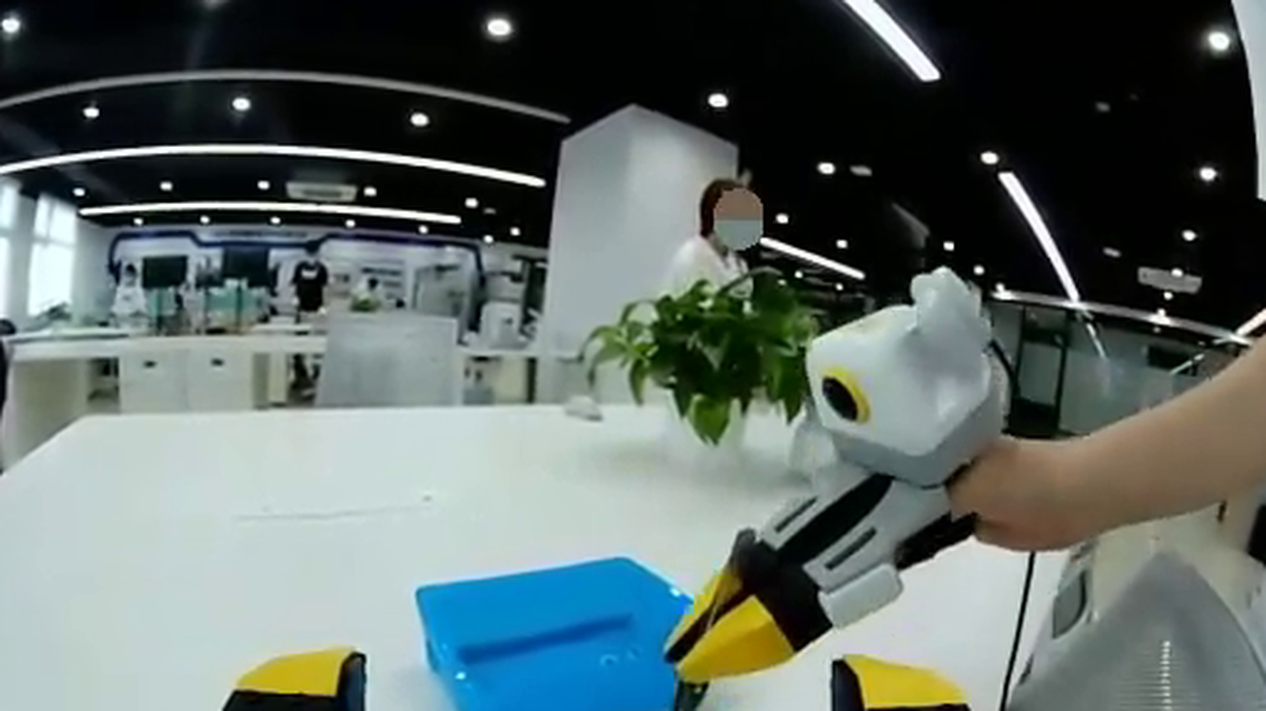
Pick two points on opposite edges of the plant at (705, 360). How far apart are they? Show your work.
True size ≈ 22.3 cm
Edge pixels: (686, 294), (725, 430)
Size in the image = √((725 − 686)² + (430 − 294)²) = 141 px
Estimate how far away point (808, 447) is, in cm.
84.2
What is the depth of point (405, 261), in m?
4.608
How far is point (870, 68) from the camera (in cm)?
225.2
